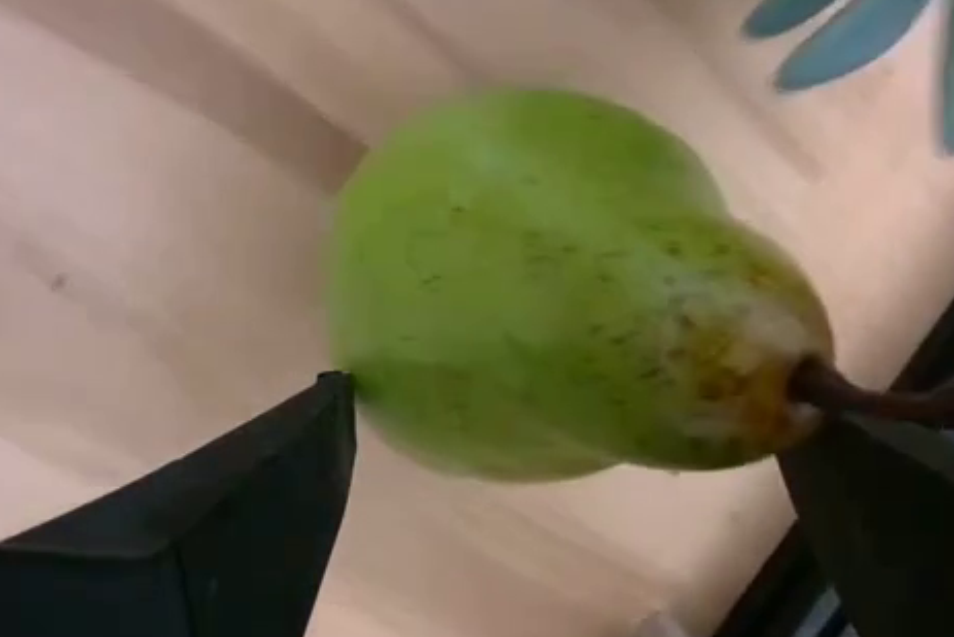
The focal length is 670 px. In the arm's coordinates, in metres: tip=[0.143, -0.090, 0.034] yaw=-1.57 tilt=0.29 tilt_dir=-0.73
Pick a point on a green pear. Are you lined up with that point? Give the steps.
Green pear: pixel (557, 291)
Spot straight below the gripper: (575, 398)
Offset right in the picture ≈ -0.009 m
Offset up in the picture ≈ 0.021 m
Picture right, in the arm's axes = (cos(yaw), sin(yaw)) = (cos(-1.57), sin(-1.57)) = (0.001, -1.000)
Picture up, in the arm's axes = (-sin(yaw), cos(yaw)) = (1.000, 0.001)
Move = offset right * picture right + offset up * picture up = -0.009 * (0.001, -1.000) + 0.021 * (1.000, 0.001) = (0.021, 0.009) m
Goal = tip + move = (0.143, -0.090) + (0.021, 0.009) = (0.164, -0.081) m
Length of the move = sqrt(0.021^2 + 0.009^2) = 0.023 m
Lined up (within 0.02 m)? 0.023 >= 0.02, so no
